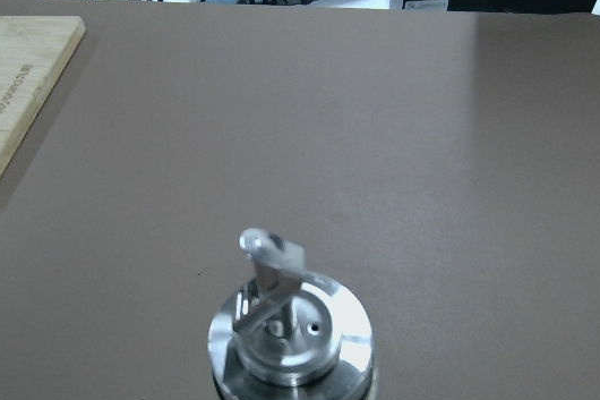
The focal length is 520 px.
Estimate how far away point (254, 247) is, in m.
0.123
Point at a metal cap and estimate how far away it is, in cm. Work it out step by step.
Pixel: (290, 340)
Opposite edges: (216, 314), (373, 367)
Size in pixels = √((373 - 216)² + (367 - 314)²) = 166 px
True size ≈ 5.0 cm
Distance = focal length · true size / size in pixels = 520 · 5.0 / 166 = 15.7 cm
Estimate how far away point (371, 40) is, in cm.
50.7
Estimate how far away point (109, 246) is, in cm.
39.2
